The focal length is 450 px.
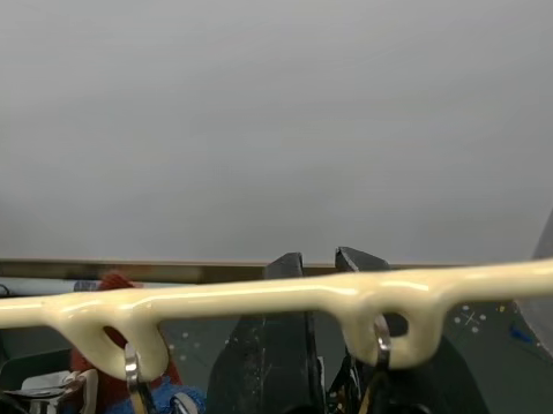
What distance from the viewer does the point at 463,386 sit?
0.202ft

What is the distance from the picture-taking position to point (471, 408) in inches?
2.34

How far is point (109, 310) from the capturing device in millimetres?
62

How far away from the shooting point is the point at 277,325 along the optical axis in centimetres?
6.8

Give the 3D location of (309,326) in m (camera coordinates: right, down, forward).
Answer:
(0.005, 0.019, 0.070)

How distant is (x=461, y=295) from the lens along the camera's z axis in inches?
2.41

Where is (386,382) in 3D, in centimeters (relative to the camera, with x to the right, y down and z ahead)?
(1.5, 2.4, 6.1)

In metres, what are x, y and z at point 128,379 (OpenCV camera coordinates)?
(-0.023, 0.026, 0.068)

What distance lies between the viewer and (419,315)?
0.200 ft

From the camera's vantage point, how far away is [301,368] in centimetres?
6.1

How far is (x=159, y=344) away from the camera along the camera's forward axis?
6.7 centimetres

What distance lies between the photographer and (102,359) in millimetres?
68
